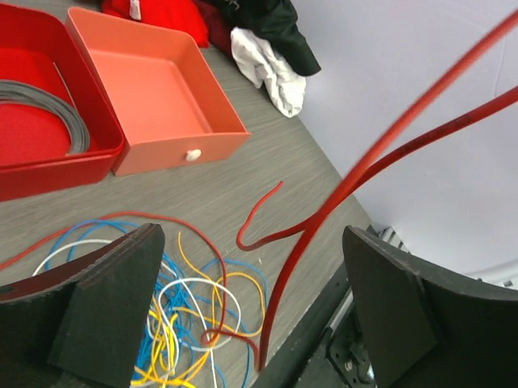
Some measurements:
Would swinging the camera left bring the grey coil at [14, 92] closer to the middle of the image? yes
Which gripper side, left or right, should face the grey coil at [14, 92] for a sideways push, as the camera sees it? left
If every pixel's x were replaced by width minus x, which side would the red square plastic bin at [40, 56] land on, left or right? right
